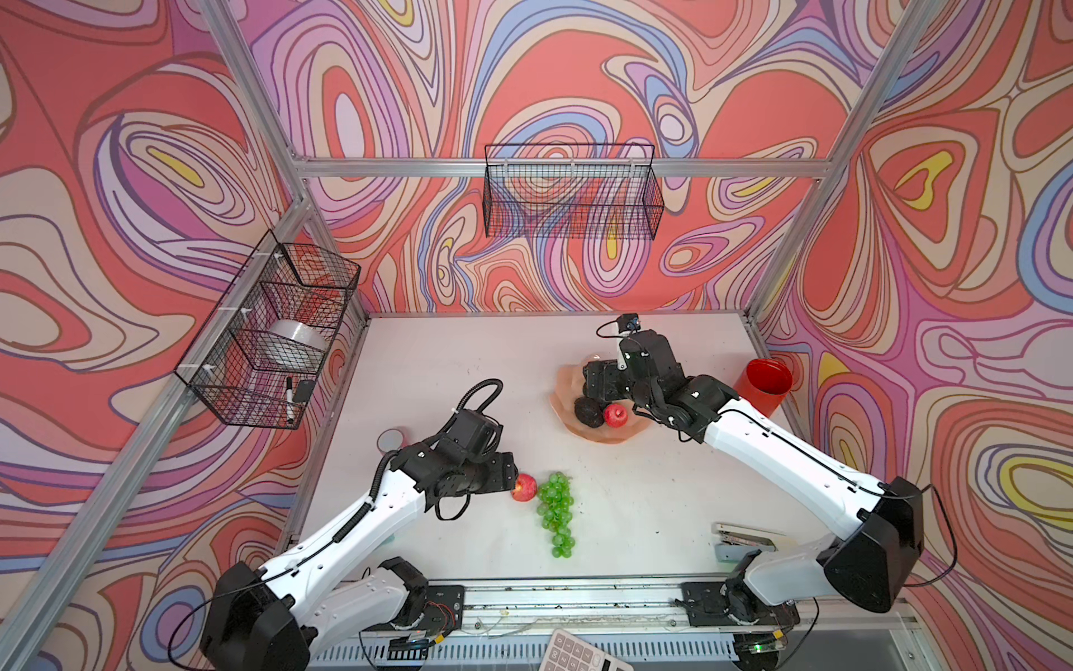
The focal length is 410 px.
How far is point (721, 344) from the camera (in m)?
1.178
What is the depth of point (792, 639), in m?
0.712
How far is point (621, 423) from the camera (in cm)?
94.8
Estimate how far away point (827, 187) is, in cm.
94.7
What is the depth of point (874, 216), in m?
0.828
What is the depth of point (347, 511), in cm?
48.2
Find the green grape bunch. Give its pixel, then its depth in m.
(554, 495), 0.822 m
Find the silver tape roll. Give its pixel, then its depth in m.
(289, 345), 0.712 m
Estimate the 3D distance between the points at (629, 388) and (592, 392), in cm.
8.3
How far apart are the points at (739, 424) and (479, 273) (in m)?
0.848
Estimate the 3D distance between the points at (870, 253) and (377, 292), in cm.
121.4
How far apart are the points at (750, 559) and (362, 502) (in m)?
0.608
